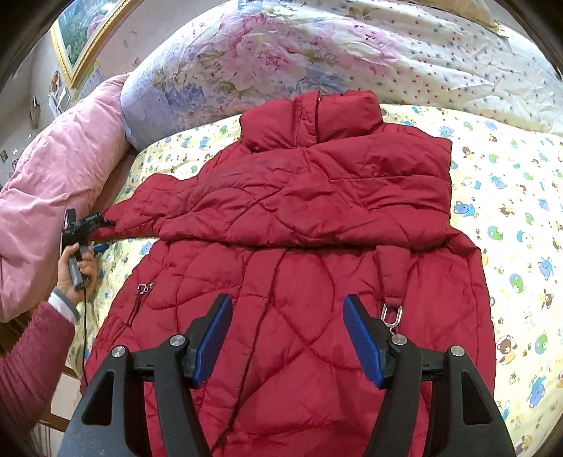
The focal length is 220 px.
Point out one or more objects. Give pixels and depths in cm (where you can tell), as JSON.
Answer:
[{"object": "floral quilt", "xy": [282, 53], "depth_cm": 31.8}, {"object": "red quilted jacket", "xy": [317, 218], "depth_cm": 22.8}, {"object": "yellow cartoon-print sheet", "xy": [521, 211]}, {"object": "pink quilt", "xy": [60, 169]}]

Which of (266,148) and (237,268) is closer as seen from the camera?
(237,268)

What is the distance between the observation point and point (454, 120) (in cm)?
26.7

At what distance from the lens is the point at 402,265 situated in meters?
0.175

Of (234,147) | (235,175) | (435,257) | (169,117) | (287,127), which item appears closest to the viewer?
(435,257)

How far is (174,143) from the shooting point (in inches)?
21.14

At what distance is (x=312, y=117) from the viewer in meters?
0.318

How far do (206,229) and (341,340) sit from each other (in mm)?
208

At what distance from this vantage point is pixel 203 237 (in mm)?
273

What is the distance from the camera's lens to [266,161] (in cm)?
28.1

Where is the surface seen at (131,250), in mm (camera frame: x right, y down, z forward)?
(-325, 23, 380)

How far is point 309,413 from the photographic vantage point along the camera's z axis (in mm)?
128

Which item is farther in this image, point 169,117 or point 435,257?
point 169,117

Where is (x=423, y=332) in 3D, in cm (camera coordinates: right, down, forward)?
(11.2, 7.4, 13.7)

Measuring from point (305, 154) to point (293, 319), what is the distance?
0.221 meters

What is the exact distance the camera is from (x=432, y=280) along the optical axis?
0.161 meters

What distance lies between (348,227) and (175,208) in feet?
0.870

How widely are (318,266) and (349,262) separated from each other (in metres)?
0.033
